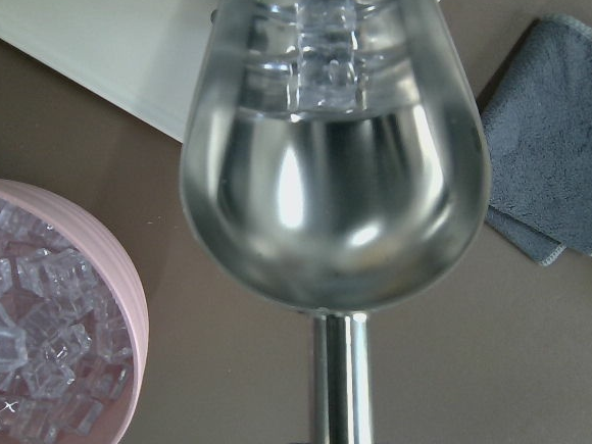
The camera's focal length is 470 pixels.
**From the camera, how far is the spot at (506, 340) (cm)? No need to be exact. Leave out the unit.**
36

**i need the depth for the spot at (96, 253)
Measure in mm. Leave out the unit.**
254

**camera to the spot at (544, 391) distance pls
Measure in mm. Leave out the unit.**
368

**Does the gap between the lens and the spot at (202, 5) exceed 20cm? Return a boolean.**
True

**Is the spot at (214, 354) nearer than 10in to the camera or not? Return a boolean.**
False

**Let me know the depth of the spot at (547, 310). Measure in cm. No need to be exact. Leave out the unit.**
35

